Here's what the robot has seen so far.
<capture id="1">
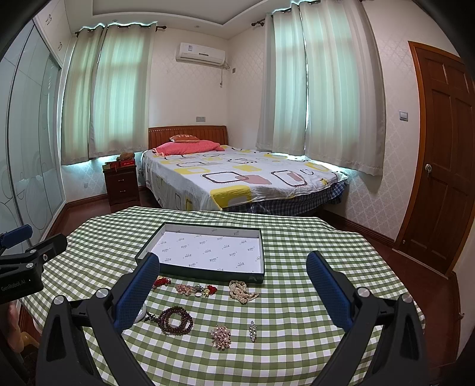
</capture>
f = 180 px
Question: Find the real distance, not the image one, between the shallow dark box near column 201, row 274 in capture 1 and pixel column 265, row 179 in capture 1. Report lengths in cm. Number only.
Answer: 81.2

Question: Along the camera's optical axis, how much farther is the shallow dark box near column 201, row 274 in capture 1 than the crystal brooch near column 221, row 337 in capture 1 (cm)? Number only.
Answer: 14.2

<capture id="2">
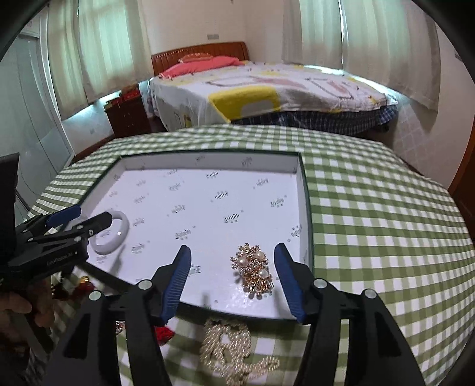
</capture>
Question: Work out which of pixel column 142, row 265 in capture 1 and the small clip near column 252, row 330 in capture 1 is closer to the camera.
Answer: pixel column 142, row 265 in capture 1

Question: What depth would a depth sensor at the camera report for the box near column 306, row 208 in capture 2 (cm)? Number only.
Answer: 17.6

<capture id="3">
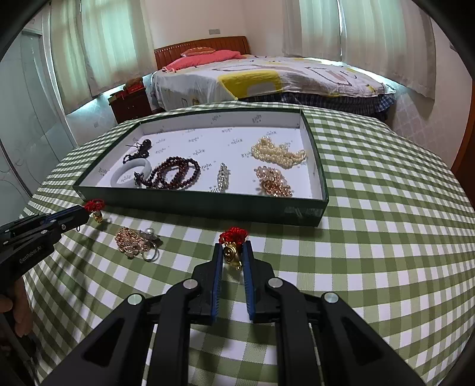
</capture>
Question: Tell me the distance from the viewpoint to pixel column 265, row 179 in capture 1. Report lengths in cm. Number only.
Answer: 109.7

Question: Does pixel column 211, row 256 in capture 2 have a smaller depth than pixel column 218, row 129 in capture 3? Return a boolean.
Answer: true

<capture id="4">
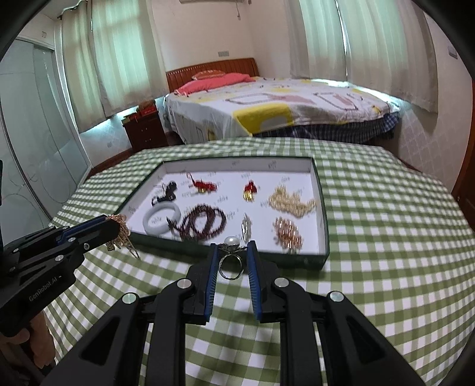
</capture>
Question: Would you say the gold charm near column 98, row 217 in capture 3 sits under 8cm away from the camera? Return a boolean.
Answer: false

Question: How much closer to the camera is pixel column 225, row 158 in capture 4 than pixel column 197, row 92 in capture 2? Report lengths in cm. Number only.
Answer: 11.8

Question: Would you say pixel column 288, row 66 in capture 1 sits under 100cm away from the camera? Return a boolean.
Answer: false

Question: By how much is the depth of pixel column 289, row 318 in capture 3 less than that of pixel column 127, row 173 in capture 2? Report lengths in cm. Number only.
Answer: 26.4

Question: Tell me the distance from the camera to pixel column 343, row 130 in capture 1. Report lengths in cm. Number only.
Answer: 137.3

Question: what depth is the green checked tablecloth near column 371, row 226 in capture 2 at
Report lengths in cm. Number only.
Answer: 17.8

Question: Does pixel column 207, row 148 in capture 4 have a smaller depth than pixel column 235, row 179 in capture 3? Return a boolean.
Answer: false

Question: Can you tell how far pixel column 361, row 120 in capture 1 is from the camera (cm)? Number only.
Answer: 120.8

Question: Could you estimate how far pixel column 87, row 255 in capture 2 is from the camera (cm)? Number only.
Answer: 12.4

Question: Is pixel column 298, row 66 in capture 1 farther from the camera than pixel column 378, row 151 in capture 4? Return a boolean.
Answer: true

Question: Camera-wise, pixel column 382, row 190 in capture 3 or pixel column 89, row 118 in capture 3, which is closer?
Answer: pixel column 382, row 190 in capture 3

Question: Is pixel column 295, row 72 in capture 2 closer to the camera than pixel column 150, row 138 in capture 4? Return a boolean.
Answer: true

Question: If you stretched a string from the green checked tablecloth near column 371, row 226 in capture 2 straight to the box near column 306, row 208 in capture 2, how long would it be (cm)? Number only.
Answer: 10.2

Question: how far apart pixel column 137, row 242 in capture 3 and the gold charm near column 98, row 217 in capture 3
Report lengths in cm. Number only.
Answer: 7.3

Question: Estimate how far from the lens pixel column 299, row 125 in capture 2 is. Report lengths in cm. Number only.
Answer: 56.0

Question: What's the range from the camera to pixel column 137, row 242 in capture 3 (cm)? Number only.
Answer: 15.8

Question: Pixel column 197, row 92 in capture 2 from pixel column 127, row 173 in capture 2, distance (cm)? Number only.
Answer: 34.0

